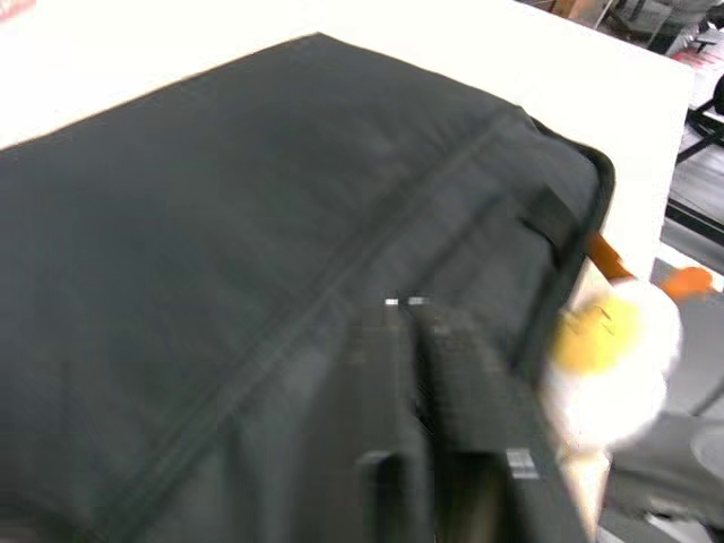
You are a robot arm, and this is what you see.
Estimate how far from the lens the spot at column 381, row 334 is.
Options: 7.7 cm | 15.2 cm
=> 7.7 cm
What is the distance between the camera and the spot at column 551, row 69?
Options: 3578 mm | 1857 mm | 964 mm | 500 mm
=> 500 mm
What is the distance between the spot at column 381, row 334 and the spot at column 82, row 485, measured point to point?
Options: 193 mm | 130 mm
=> 130 mm
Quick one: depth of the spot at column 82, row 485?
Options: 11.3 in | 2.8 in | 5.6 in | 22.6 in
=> 5.6 in
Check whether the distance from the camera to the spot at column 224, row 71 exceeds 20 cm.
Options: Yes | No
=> Yes
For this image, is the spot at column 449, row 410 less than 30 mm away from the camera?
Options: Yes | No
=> No
